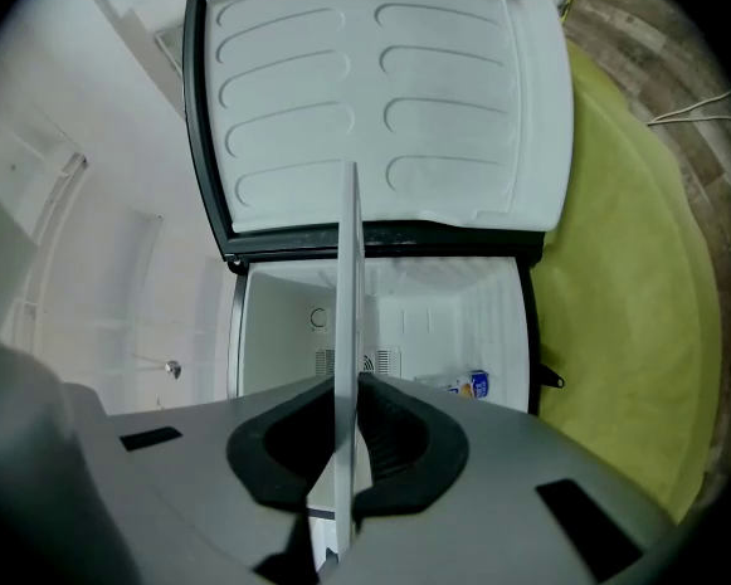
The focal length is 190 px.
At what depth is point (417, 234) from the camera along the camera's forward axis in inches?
8.13

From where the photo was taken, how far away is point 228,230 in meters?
0.202

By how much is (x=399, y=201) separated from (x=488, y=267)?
0.190m

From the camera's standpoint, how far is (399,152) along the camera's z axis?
162 millimetres

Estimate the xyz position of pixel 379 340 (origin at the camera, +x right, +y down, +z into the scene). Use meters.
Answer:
(0.033, 0.113, 0.442)

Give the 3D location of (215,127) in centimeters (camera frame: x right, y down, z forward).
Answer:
(-16.8, -18.6, 13.2)

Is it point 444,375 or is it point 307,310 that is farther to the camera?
point 307,310

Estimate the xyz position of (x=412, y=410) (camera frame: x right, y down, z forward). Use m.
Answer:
(0.018, 0.046, 0.068)

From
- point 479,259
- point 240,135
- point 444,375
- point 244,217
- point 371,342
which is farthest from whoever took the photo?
point 371,342

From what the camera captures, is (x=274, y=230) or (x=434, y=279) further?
(x=434, y=279)

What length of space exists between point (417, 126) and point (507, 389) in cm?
37.7

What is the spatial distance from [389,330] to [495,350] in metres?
0.228

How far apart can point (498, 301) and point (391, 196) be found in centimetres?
24.5

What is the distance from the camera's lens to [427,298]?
1.491ft

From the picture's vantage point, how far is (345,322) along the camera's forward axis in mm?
94

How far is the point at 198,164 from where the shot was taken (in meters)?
0.147

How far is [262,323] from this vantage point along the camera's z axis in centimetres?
28.8

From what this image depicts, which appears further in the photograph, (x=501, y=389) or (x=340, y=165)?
(x=501, y=389)

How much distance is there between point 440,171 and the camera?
17.1 centimetres

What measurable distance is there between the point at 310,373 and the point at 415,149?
1.552ft

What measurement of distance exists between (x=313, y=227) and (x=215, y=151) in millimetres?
155

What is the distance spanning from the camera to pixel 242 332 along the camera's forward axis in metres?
0.249

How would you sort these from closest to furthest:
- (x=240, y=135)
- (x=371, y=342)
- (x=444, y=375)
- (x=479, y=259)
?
1. (x=240, y=135)
2. (x=479, y=259)
3. (x=444, y=375)
4. (x=371, y=342)
